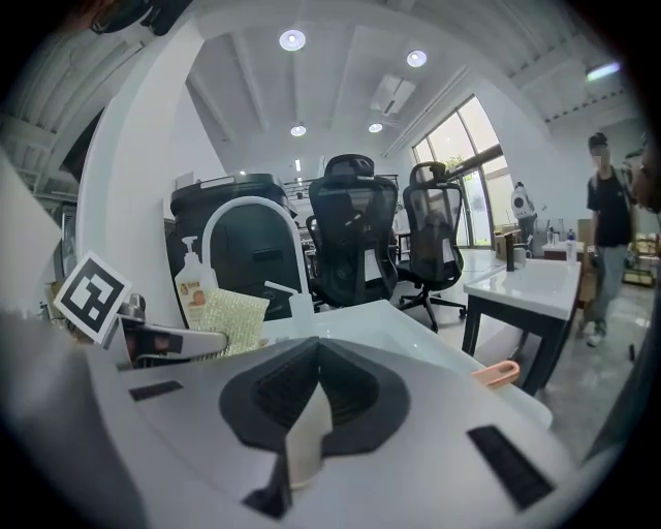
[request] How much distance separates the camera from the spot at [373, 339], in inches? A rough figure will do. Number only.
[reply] 14
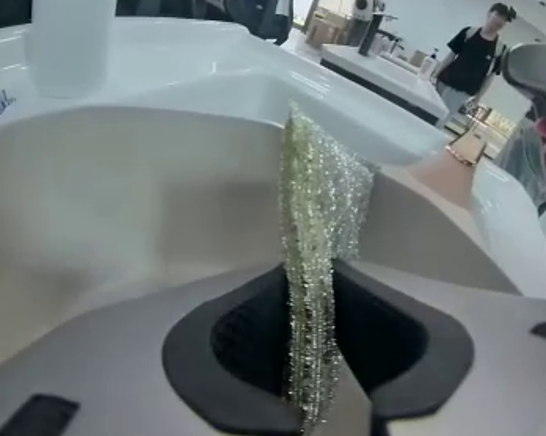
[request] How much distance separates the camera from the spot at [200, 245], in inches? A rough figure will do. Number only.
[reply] 7
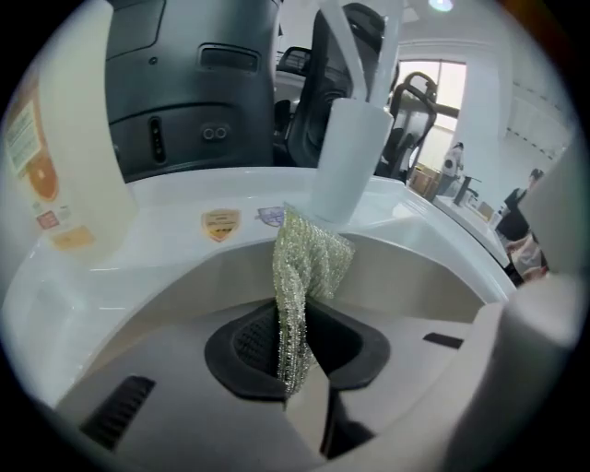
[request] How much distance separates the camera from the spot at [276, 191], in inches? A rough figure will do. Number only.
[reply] 6
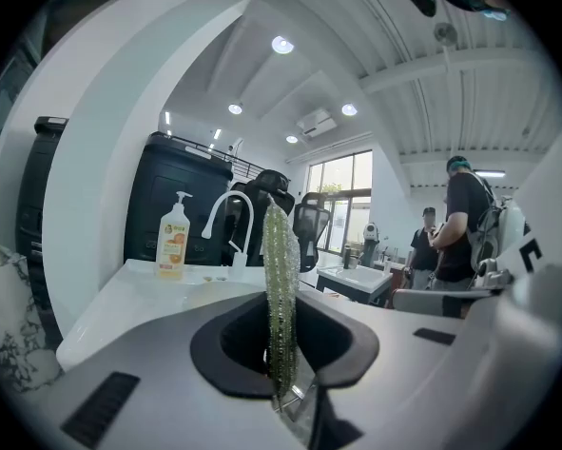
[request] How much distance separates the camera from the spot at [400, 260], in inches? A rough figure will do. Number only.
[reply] 134
